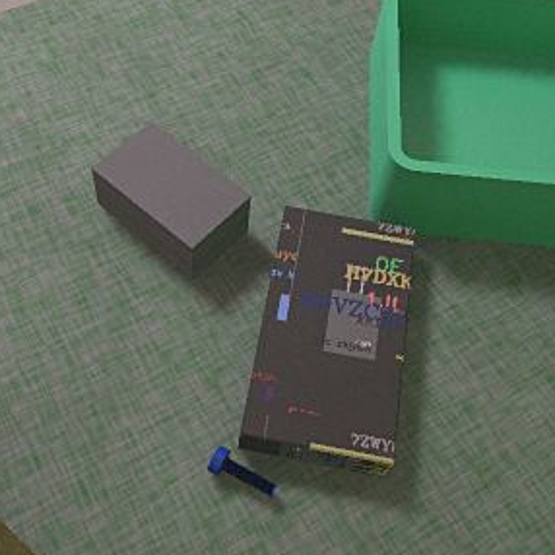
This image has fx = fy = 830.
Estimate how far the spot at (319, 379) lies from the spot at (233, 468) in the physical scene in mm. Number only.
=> 50
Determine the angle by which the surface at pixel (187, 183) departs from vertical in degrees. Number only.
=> 90
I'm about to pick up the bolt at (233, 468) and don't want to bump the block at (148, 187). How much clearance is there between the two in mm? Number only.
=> 82
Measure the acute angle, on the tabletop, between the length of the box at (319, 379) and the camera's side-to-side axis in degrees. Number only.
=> 80
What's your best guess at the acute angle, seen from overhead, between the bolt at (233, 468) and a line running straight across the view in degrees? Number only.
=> 27
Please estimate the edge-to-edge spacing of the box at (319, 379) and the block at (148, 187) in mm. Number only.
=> 16
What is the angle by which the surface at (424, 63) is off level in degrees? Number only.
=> 0
